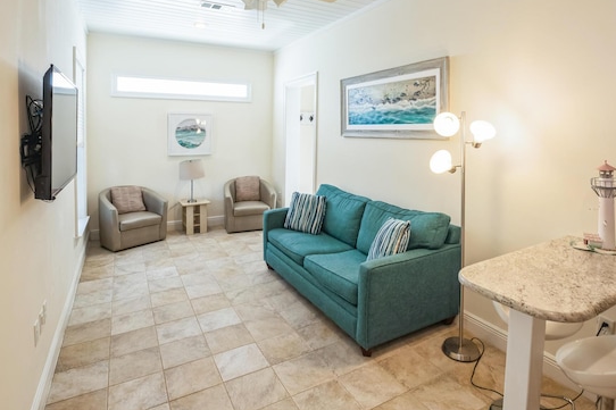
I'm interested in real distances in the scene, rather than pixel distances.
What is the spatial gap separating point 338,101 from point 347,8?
960 millimetres

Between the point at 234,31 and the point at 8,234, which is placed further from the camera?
the point at 234,31

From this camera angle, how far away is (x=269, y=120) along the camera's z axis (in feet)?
21.1

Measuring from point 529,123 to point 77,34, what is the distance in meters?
4.28

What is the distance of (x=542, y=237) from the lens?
2.37 metres

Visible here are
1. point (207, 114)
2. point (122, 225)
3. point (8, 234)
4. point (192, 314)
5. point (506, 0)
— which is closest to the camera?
point (8, 234)

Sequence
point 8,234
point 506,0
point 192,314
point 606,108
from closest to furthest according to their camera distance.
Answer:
point 8,234
point 606,108
point 506,0
point 192,314

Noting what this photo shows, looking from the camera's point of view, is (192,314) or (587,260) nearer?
(587,260)

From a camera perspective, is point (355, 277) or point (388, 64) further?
point (388, 64)

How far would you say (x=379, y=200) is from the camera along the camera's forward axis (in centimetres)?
381

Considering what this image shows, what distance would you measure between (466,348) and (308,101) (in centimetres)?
438

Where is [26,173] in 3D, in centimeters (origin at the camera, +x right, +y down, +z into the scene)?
(-135, -15, 194)

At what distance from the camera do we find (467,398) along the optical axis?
2.18m

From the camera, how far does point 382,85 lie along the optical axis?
363 centimetres

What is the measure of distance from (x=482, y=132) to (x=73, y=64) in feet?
11.9

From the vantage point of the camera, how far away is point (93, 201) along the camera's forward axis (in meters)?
5.38

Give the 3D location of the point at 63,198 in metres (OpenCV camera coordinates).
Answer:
(-1.82, -0.05, 2.98)

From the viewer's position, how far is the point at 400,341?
280cm

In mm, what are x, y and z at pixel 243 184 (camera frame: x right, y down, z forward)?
(-1007, -323, 6192)

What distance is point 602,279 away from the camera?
1528 millimetres

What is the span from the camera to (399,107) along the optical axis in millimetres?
3437

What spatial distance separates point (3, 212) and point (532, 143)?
279 cm

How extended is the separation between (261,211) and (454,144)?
3.50 meters
